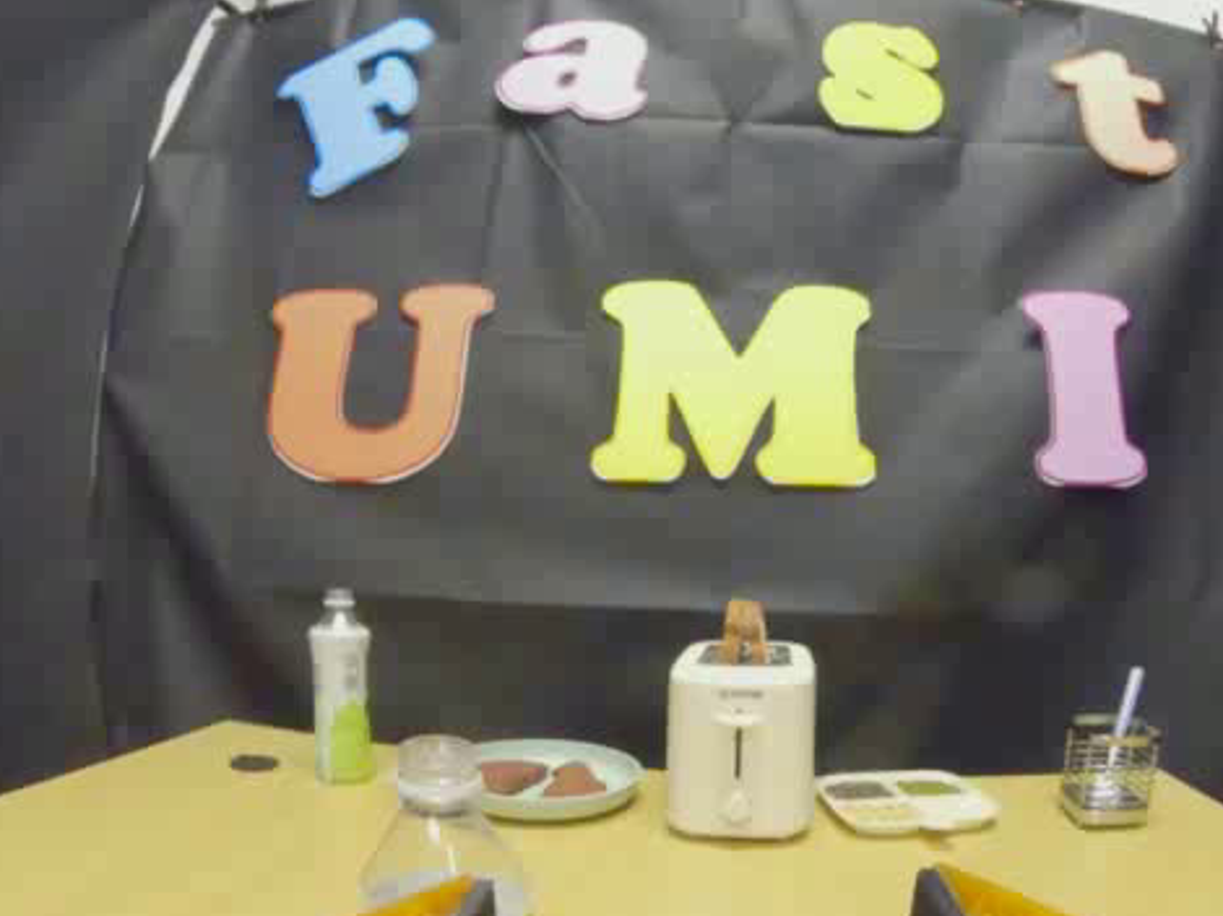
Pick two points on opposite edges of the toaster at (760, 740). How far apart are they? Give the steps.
Actual span ≈ 12.1 cm
Opposite edges: (667, 737), (812, 742)
Span in pixels = √((812 − 667)² + (742 − 737)²) = 145 px
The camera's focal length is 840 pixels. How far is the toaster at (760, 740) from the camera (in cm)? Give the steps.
Depth = focal length × actual span ÷ span in pixels = 840 × 12.1 ÷ 145 = 70.1 cm
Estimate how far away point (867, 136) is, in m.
1.02
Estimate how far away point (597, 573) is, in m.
0.98
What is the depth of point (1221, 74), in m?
1.02
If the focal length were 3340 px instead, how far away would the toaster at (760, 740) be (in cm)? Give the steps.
Depth = focal length × actual span ÷ span in pixels = 3340 × 12.1 ÷ 145 = 278.7 cm
